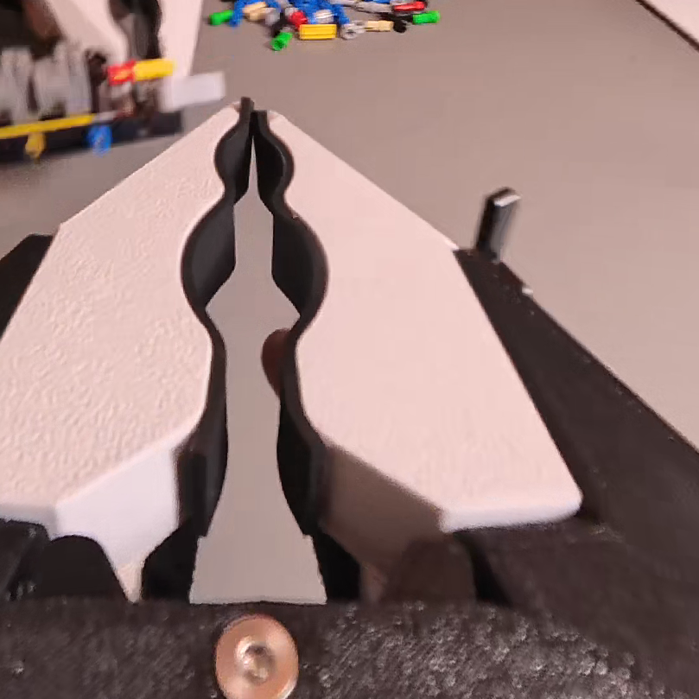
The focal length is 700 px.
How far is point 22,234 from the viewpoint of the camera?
25.9 cm

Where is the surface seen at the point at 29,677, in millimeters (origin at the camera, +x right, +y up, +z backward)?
(-23, -22, -54)

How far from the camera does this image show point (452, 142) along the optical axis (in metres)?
0.294

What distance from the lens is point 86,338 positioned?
0.261 ft

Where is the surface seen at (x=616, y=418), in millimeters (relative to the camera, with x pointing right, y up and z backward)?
(27, -5, -80)

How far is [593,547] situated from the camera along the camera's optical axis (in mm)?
70

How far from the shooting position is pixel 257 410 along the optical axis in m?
0.228

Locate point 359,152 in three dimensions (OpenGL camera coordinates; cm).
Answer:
(0.3, 8.6, -28.8)

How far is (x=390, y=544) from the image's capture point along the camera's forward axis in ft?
0.258

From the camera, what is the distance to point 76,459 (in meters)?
0.069

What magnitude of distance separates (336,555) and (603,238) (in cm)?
15.0

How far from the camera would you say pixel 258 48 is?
32.4 centimetres

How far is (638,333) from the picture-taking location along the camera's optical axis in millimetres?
249
